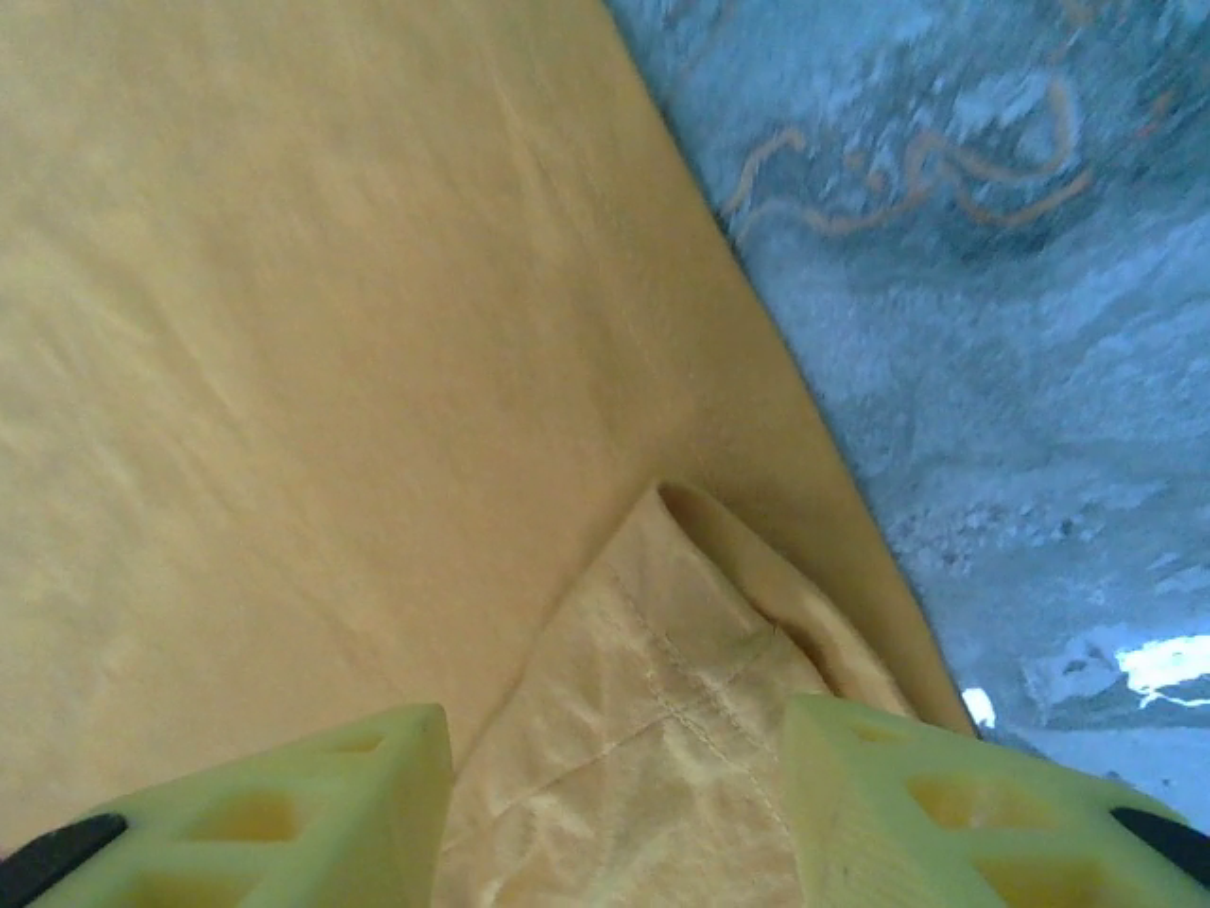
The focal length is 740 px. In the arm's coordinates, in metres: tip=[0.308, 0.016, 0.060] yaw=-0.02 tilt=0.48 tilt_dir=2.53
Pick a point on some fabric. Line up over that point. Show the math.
Fabric: at (375, 294)
Going straight down, the gripper lands at: (706, 614)
Error right in the image ≈ -0.069 m
Error up in the image ≈ 0.058 m
Image right, in the arm's axes = (cos(yaw), sin(yaw)) = (cos(-0.02), sin(-0.02)) = (1.000, -0.020)
Image up, in the arm's axes = (-sin(yaw), cos(yaw)) = (0.020, 1.000)
Move = error right * image right + error up * image up = -0.069 * (1.000, -0.020) + 0.058 * (0.020, 1.000) = (-0.068, 0.059) m
Target = tip + move = (0.308, 0.016) + (-0.068, 0.059) = (0.240, 0.075) m
Length of the move = sqrt((-0.068)^2 + 0.059^2) = 0.090 m
Lined up before moving (within 0.02 m)? 0.090 >= 0.02, so no
